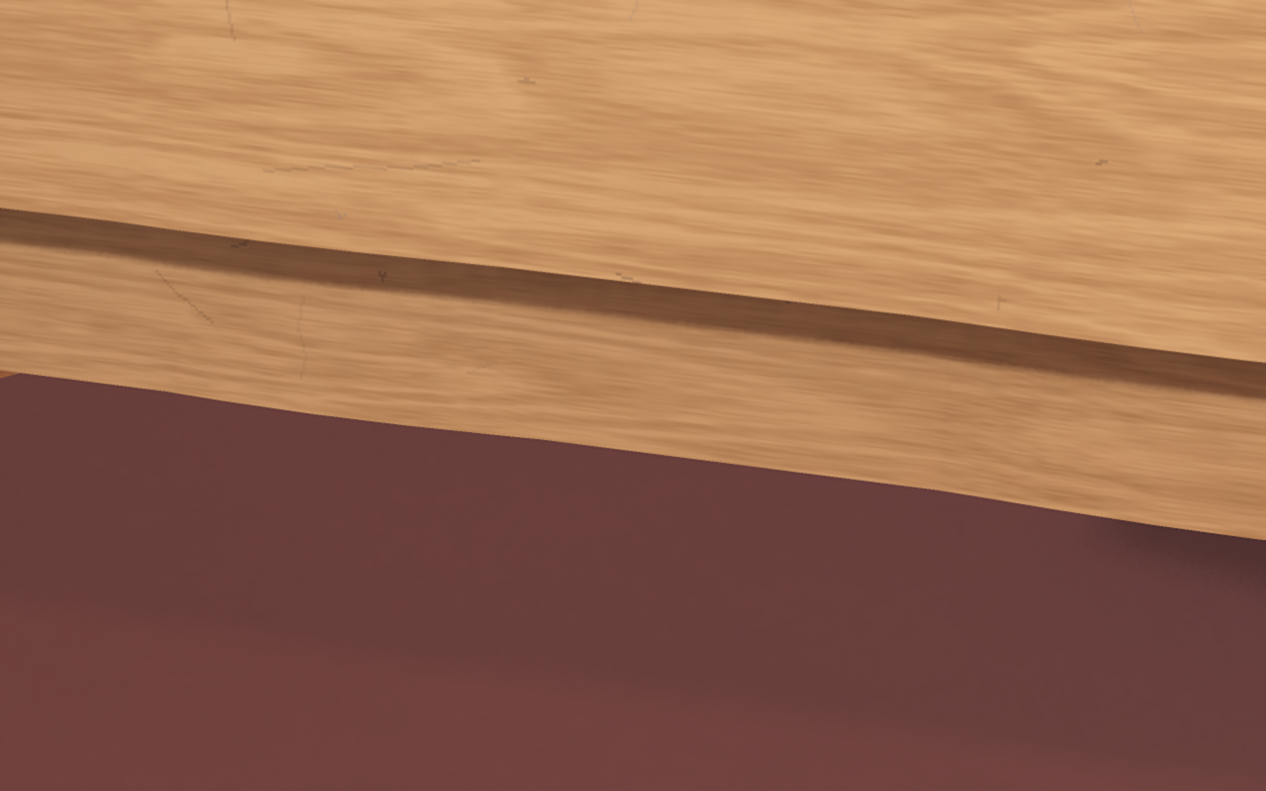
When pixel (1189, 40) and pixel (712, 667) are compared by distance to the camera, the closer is pixel (1189, 40).
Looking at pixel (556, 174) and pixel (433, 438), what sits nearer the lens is pixel (556, 174).
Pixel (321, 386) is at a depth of 28.2 inches.
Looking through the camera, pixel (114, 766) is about 34.1 inches away.
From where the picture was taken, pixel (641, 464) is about 41.0 inches away.
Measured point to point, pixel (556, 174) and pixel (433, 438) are 15.1 inches apart.
